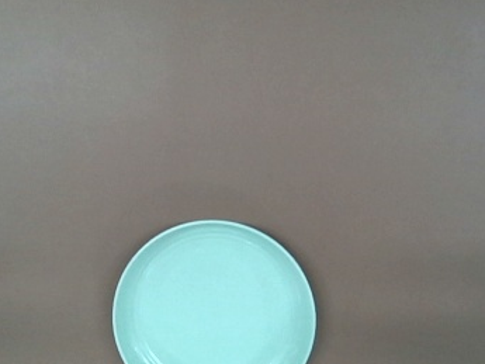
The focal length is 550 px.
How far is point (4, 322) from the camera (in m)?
0.57
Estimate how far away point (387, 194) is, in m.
0.53
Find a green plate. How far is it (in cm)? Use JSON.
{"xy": [214, 312], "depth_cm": 54.9}
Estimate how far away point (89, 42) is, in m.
0.53
